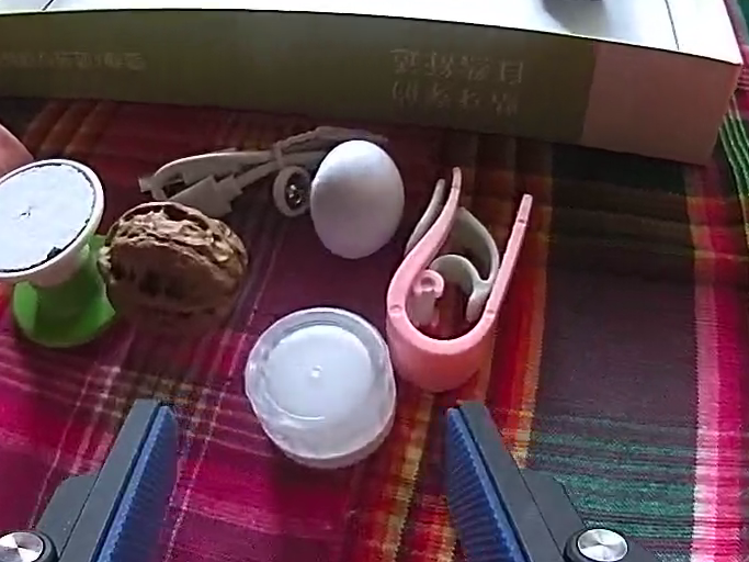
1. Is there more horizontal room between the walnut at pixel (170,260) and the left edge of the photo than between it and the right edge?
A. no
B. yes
A.
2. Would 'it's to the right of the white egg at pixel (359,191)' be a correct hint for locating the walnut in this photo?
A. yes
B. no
B.
